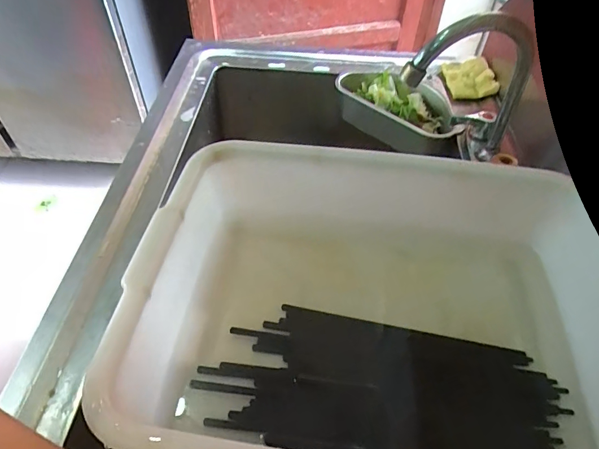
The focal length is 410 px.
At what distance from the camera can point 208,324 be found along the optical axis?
401mm

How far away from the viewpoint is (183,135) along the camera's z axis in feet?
1.898

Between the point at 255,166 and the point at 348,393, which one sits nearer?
the point at 348,393

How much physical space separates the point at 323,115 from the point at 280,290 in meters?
0.496

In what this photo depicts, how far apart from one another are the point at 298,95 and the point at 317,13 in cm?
69.7

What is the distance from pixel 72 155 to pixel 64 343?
3.842 feet

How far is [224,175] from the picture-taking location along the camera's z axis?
432mm

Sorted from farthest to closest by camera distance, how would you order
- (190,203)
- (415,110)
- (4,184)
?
(4,184), (415,110), (190,203)

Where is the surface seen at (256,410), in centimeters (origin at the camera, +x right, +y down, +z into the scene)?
(-3.7, 15.7, 34.9)

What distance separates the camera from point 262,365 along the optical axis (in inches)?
14.98

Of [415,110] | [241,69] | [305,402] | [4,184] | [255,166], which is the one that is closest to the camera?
[305,402]

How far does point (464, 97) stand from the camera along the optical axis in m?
0.667

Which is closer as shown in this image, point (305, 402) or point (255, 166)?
point (305, 402)

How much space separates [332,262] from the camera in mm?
438

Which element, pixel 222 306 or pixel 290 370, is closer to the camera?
pixel 290 370

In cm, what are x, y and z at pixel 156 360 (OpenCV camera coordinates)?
(-12.2, 11.6, 35.1)

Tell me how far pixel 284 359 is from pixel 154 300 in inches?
5.07

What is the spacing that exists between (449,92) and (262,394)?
0.549 m

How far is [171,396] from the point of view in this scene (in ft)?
1.158

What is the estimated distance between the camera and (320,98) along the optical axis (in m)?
0.797

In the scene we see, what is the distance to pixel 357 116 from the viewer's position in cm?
76.3

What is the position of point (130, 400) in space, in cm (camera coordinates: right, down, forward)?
(-13.3, 13.9, 32.6)

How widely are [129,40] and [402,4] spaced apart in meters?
0.855
